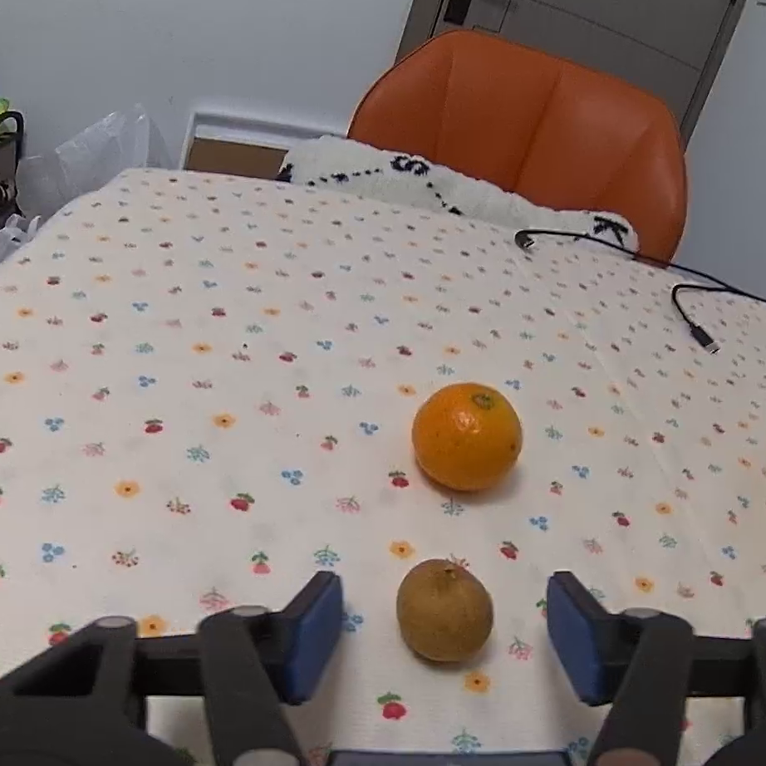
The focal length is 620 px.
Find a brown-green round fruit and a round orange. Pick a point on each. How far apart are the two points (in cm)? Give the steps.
Brown-green round fruit: at (446, 616), depth: about 15.4 cm
Round orange: at (464, 429), depth: about 20.4 cm
Gap across the image: about 4.9 cm
Depth gap = 20.4 - 15.4 = 5.0 cm
Distance = sqrt(gap across the image^2 + depth gap^2) = sqrt(4.9^2 + 5.0^2) = 7.0 cm
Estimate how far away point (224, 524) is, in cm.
17.9
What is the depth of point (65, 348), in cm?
21.7
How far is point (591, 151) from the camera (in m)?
0.800
